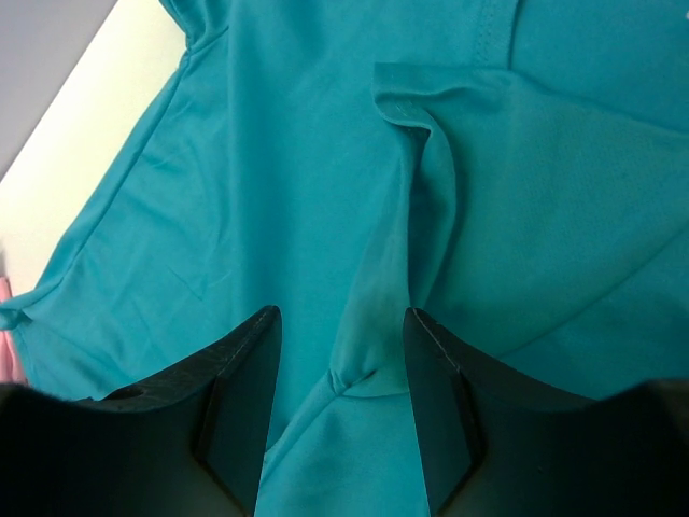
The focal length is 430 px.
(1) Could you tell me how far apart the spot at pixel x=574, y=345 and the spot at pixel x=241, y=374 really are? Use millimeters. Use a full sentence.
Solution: The actual distance between the spot at pixel x=574, y=345 and the spot at pixel x=241, y=374 is close to 119 mm.
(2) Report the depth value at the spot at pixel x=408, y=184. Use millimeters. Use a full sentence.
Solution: From where the picture was taken, the spot at pixel x=408, y=184 is about 172 mm away.
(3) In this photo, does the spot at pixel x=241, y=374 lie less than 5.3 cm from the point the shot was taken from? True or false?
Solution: False
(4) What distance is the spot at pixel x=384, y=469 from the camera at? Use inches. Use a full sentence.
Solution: The camera is separated from the spot at pixel x=384, y=469 by 7.5 in.
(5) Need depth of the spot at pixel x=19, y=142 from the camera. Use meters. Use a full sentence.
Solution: The camera is separated from the spot at pixel x=19, y=142 by 0.455 m.
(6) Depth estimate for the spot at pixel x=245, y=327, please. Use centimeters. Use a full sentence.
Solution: Along the camera's viewing axis, the spot at pixel x=245, y=327 is 12.0 cm out.
